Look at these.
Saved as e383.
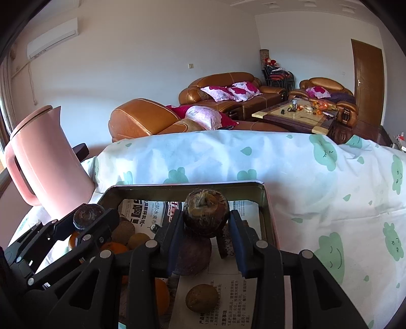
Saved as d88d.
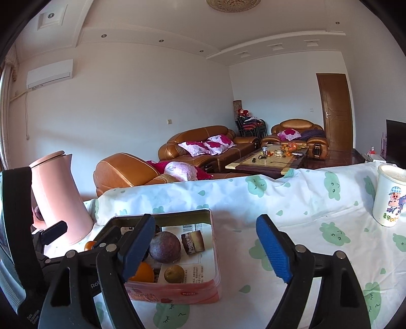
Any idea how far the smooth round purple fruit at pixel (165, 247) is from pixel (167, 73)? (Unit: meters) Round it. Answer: around 3.3 meters
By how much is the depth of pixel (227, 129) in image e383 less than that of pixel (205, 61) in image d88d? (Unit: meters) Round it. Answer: 2.1 meters
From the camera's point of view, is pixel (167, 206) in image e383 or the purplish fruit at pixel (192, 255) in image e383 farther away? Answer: pixel (167, 206) in image e383
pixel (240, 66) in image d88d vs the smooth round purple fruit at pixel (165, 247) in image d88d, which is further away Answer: pixel (240, 66) in image d88d
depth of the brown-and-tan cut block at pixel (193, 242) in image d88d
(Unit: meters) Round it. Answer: around 0.2 meters
